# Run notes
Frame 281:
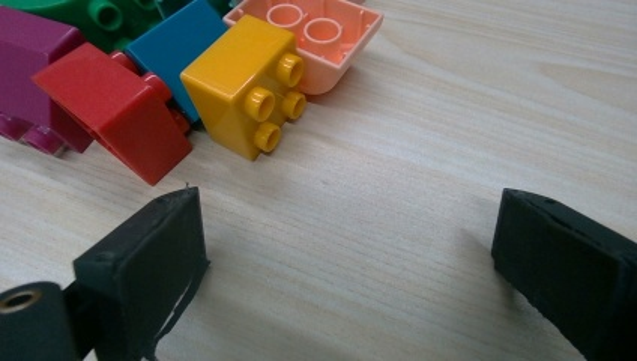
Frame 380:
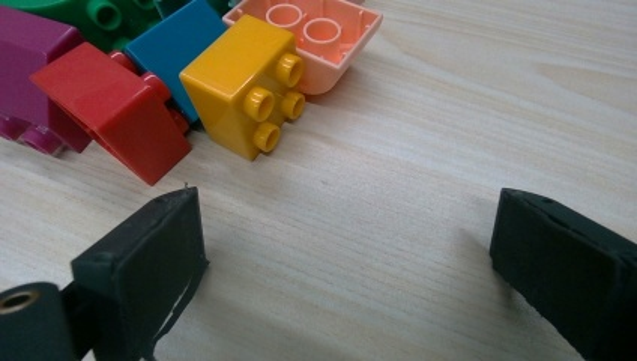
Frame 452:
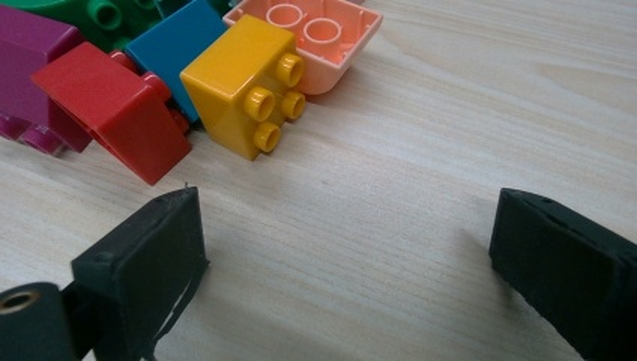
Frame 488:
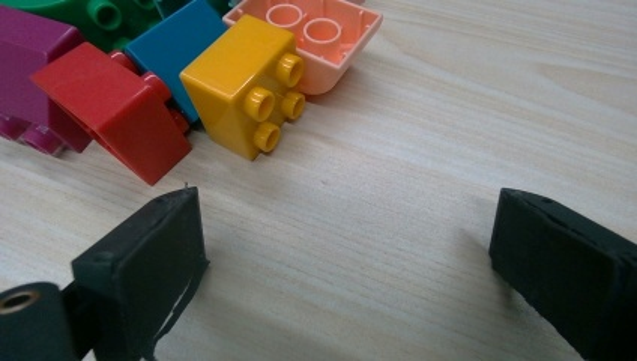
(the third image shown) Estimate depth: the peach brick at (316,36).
5 inches
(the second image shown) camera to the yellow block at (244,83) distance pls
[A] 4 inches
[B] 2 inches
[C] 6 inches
[A] 4 inches
